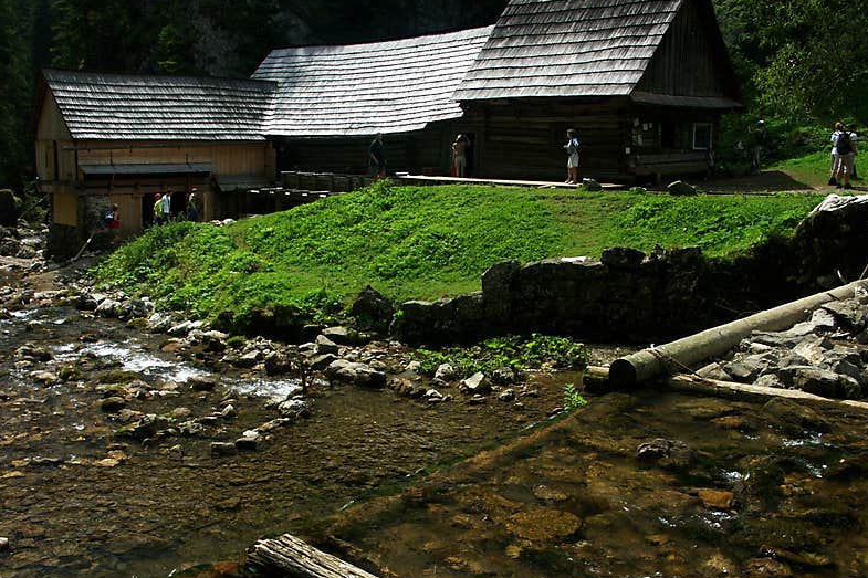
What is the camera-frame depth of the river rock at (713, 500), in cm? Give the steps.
Edges: (697, 497), (735, 501)
Real size parallel to the image plane ≈ 39.3 cm
Size in pixels = √((735 − 697)² + (501 − 497)²) = 38 px
Focal length ≈ 900 px
Distance = focal length × real size / size in pixels = 900 × 39.3 / 38 = 930.8 cm
